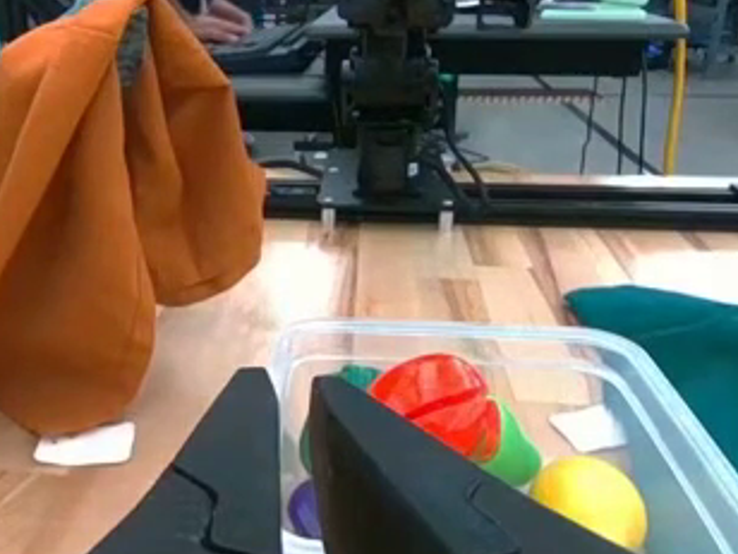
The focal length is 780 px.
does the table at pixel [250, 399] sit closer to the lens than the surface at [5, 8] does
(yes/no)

yes

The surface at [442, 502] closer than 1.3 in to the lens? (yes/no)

no

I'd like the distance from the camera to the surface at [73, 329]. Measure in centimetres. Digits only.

40.4

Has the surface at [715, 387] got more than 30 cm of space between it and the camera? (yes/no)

yes

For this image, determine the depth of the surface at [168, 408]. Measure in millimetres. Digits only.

432

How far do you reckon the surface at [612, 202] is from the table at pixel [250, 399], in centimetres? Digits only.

73.7

